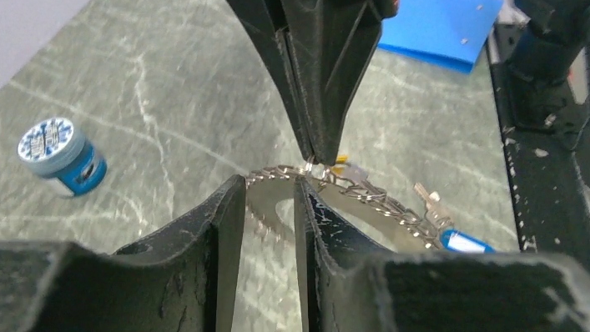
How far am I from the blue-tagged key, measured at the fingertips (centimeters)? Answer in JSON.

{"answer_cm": 26.0}

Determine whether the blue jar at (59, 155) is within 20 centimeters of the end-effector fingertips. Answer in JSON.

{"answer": false}

